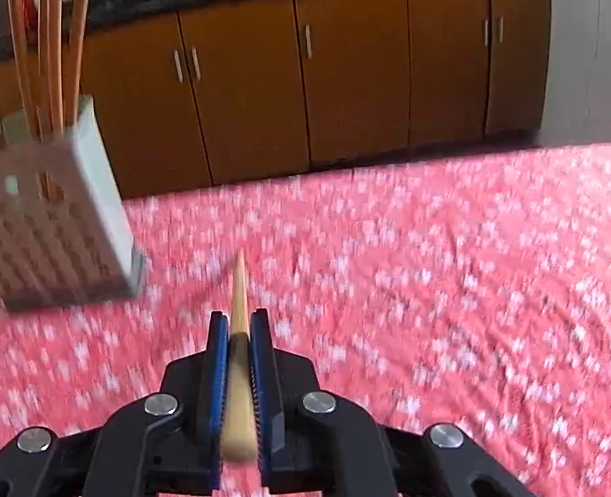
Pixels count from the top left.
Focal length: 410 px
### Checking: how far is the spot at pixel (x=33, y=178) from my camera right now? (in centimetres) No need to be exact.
22 centimeters.

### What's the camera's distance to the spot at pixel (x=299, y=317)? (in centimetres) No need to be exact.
28 centimeters.

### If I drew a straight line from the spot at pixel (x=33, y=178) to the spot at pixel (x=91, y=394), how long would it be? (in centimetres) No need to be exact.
15 centimeters.

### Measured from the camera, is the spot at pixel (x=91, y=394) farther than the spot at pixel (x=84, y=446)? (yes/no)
Yes.

